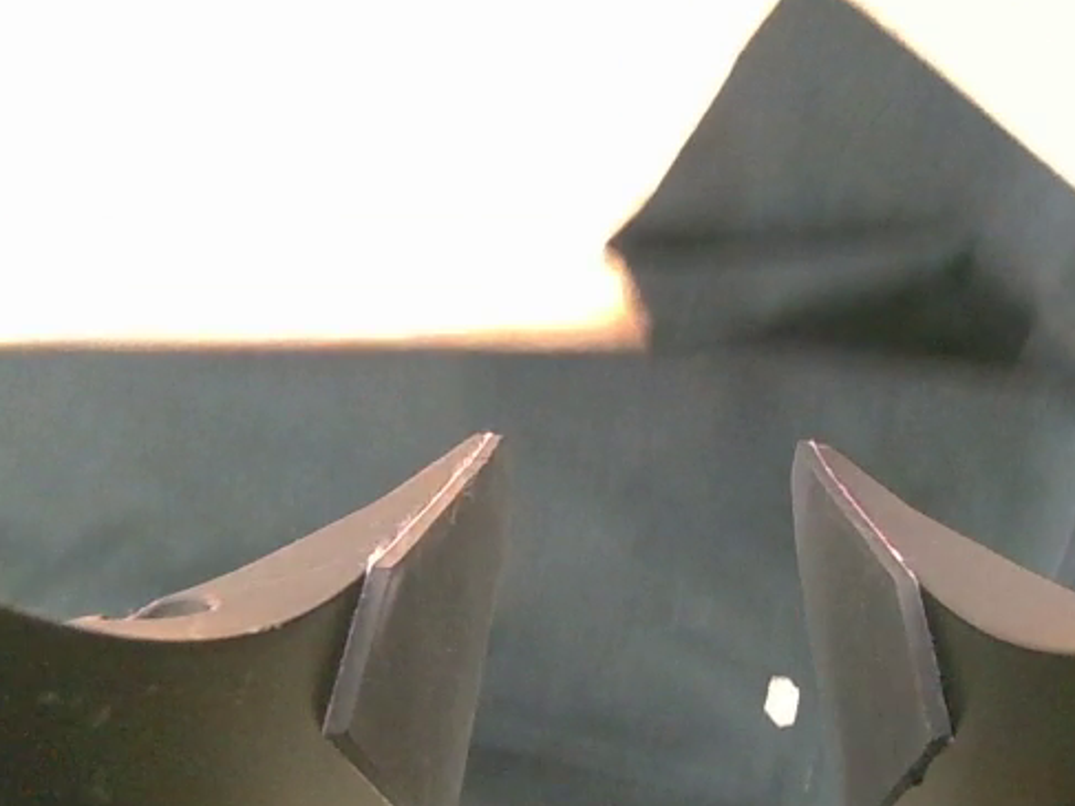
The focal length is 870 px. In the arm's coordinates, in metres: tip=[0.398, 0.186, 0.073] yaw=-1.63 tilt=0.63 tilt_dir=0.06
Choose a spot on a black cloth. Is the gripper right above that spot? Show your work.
Black cloth: at (835, 252)
Going straight down, the gripper lands at: (667, 379)
Offset right in the picture ≈ 0.036 m
Offset up in the picture ≈ 0.031 m
Picture right, in the arm's axes = (cos(yaw), sin(yaw)) = (cos(-1.63), sin(-1.63)) = (-0.059, -0.998)
Picture up, in the arm's axes = (-sin(yaw), cos(yaw)) = (0.998, -0.059)
Move = offset right × picture right + offset up × picture up = 0.036 × (-0.059, -0.998) + 0.031 × (0.998, -0.059) = (0.029, -0.038) m
Target = tip + move = (0.398, 0.186) + (0.029, -0.038) = (0.427, 0.148) m
Distance to move = √(0.029² + (-0.038)²) = 0.048 m
Lined up (within 0.02 m)? 0.048 ≥ 0.02, so no
